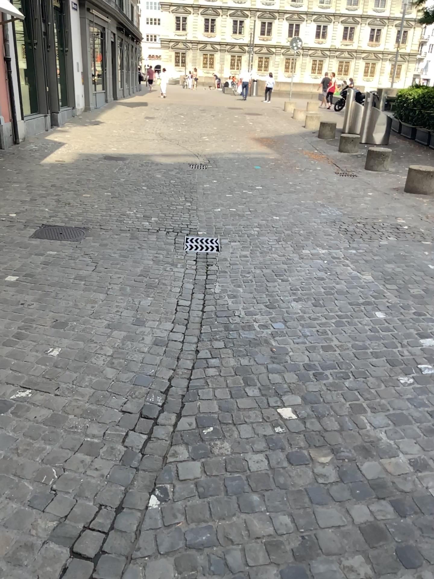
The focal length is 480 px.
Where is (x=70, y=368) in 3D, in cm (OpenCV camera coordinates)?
(-83, 48, 272)

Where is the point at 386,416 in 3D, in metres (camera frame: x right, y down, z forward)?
(0.86, 0.67, 2.43)

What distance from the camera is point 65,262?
4.22m

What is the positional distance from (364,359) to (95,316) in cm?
180

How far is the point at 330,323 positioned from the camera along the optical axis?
133 inches

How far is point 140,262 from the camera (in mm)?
4363

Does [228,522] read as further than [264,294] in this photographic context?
No

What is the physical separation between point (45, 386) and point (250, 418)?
1100 millimetres

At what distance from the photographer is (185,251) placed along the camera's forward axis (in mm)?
4742

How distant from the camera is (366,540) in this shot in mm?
1771

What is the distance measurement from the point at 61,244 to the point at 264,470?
331cm

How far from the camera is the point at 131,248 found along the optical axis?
15.3ft

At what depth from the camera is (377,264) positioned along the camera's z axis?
452cm

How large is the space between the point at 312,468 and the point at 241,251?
2.92m

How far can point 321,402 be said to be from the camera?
254cm

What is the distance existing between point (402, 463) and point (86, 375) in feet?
5.48

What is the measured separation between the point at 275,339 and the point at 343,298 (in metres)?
0.89

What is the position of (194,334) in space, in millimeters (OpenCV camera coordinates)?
(-146, 347, 3230)

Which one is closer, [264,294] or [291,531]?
[291,531]

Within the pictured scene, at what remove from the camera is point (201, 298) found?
3756 mm
